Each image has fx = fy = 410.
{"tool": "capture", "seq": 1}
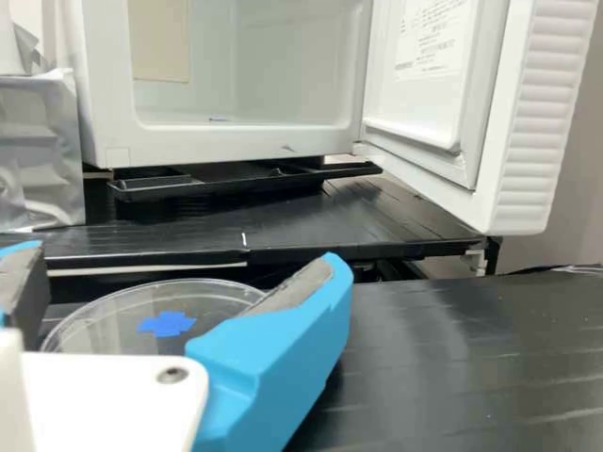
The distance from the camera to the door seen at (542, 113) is 0.200 metres.
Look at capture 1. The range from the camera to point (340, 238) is 0.312 metres.
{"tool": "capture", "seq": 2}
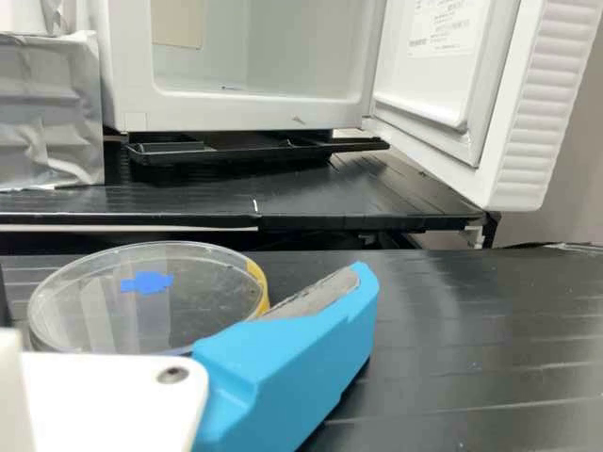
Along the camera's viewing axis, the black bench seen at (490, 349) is 0.170 metres out.
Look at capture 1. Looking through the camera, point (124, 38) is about 0.332 metres away.
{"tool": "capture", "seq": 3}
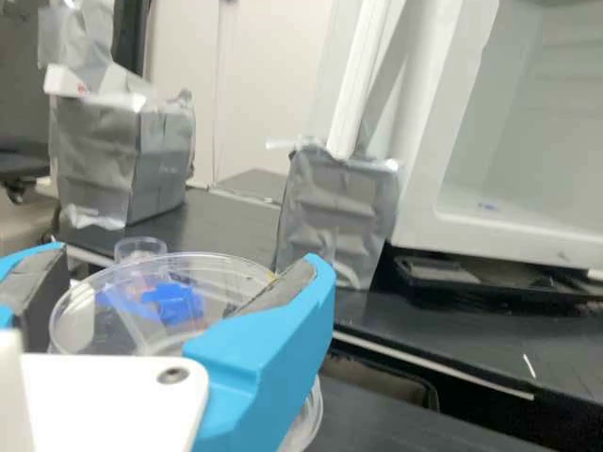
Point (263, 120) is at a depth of 1.368 metres.
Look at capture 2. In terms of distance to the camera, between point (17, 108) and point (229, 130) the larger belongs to point (229, 130).
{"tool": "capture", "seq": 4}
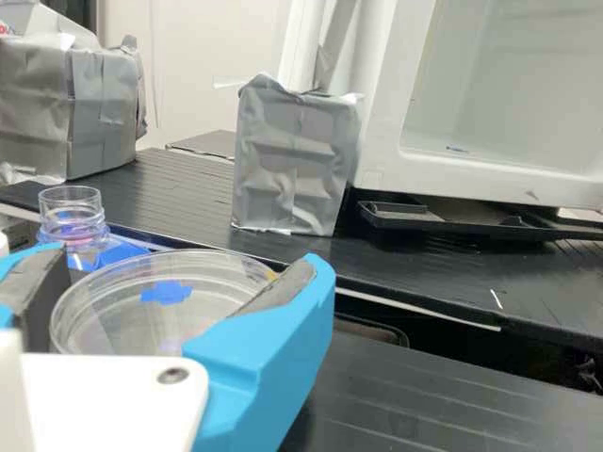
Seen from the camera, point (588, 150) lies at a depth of 0.470 metres.
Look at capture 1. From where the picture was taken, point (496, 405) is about 0.150 metres away.
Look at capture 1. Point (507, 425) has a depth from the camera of 0.142 metres.
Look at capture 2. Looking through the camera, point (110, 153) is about 0.448 metres away.
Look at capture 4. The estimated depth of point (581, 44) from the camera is 0.496 metres.
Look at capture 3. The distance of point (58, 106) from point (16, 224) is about 0.168 metres.
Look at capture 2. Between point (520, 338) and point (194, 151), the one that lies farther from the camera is point (194, 151).
